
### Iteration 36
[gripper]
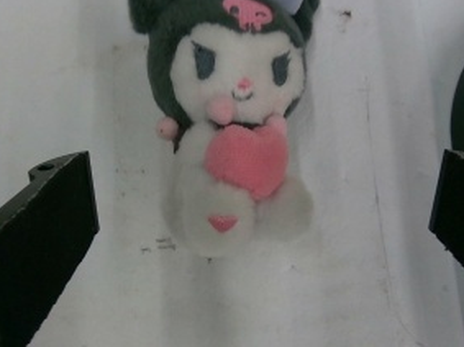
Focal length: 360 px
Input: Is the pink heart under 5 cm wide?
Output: yes

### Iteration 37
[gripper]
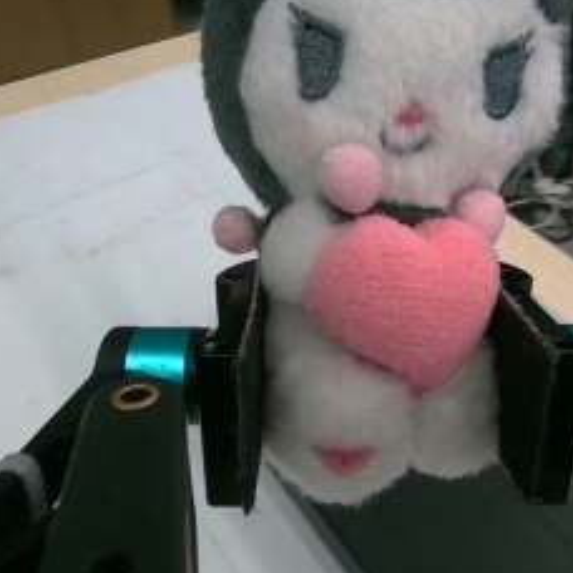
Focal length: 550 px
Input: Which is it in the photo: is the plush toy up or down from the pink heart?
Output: up
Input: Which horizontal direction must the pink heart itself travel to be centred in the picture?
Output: left
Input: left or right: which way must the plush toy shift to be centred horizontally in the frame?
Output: left
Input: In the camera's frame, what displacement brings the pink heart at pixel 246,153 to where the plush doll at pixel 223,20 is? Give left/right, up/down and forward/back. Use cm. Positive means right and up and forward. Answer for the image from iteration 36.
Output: [-0.7, 4.5, 0.8]
